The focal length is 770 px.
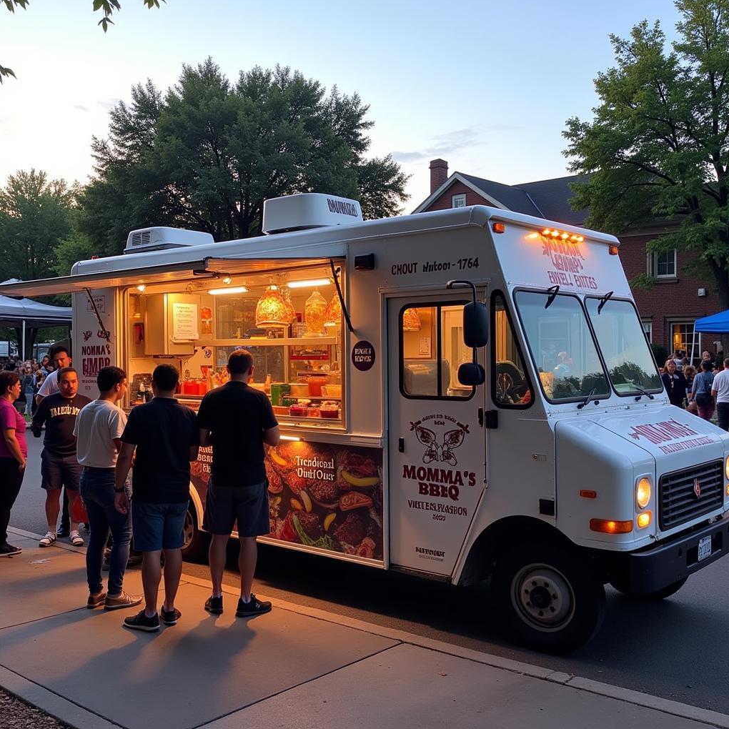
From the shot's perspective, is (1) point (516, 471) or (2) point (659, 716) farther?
(1) point (516, 471)

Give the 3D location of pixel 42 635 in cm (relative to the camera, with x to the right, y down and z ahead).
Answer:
(-217, 182, 521)

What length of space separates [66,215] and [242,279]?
46886mm

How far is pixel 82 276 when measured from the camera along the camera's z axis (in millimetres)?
7162

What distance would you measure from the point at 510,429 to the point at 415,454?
0.81 m

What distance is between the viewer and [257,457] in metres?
5.48

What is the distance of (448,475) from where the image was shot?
17.5 feet

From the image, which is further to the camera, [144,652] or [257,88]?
[257,88]

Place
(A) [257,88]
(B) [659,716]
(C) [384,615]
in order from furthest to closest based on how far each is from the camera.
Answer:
(A) [257,88] → (C) [384,615] → (B) [659,716]

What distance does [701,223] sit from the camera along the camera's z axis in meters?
25.2

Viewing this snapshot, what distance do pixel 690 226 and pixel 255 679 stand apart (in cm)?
2389

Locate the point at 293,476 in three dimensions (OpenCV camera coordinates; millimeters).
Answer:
(-580, 912, 6294)

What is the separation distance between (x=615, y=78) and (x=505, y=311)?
77.4 feet

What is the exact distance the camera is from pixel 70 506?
303 inches

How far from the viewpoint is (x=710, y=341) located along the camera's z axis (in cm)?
2877

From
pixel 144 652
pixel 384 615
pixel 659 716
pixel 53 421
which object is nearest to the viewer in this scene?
pixel 659 716

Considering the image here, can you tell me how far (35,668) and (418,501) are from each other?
2646 mm

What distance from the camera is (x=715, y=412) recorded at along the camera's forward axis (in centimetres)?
1824

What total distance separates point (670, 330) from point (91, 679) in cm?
2956

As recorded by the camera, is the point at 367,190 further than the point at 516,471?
Yes

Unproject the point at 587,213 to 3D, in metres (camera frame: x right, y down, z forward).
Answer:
(9.74, -6.61, 33.73)

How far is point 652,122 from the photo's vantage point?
24.6 m

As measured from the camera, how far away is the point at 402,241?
5659 mm
